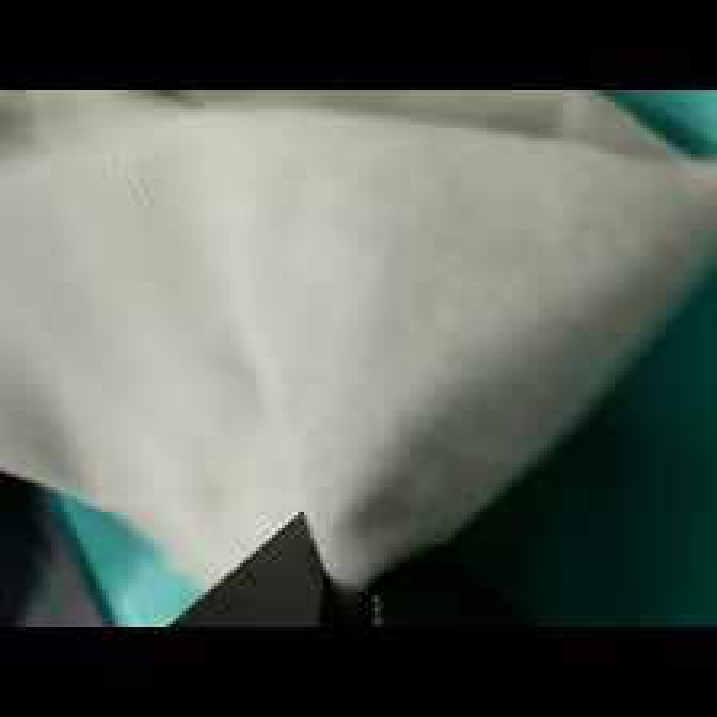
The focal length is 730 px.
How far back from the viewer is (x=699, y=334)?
0.144 metres

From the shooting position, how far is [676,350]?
0.484ft

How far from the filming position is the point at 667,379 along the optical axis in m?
0.150

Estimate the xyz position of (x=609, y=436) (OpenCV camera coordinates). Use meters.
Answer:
(0.065, 0.008, 0.159)

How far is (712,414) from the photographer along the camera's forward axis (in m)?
0.144

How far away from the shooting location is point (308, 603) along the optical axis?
4.38 inches

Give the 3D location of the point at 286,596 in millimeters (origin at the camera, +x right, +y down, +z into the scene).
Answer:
(-4, 31, 113)

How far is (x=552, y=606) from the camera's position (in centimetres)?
17.5

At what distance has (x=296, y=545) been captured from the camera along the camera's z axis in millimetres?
134

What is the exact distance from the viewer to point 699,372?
0.145 metres

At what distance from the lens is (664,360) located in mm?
149

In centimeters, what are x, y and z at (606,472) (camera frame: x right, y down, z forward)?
(6.5, 1.6, 16.1)
